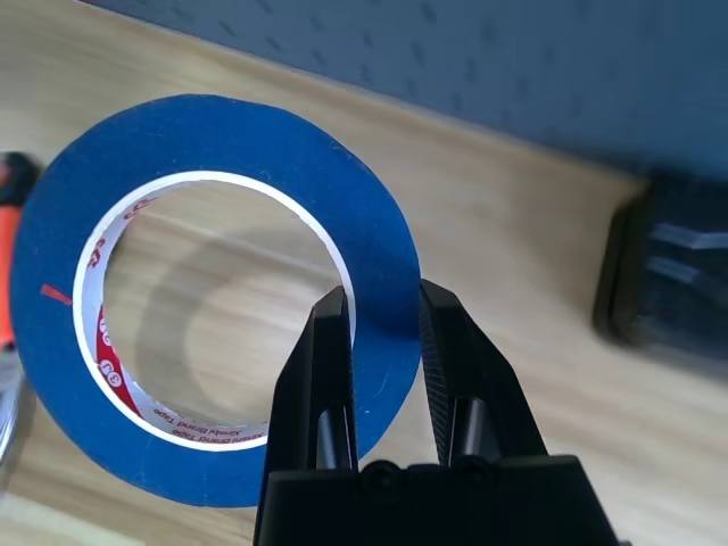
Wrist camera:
[request] Checking: how far is the point at (x=242, y=325) from my camera right now in inches?
[reply] 9.1
[request] What's the camera's distance to the point at (x=233, y=519) in inches?
[reply] 8.3
[request] Work out how far the point at (x=176, y=514) is from the camera's viewpoint. (in inches)
[reply] 8.3
[request] Find the difference in distance from the camera, the point at (x=23, y=515) versus the point at (x=218, y=503). (in inches)
[reply] 2.9
[request] Given the point at (x=143, y=447) and the point at (x=249, y=402), return the one farther from the camera.
[reply] point at (x=249, y=402)
[request] Estimate the distance that separates the point at (x=176, y=514) and the point at (x=218, y=503). (in inches)
[reply] 3.7
[request] Using depth, how far is the point at (x=143, y=447) from the point at (x=23, y=515) in inches?
[reply] 5.4
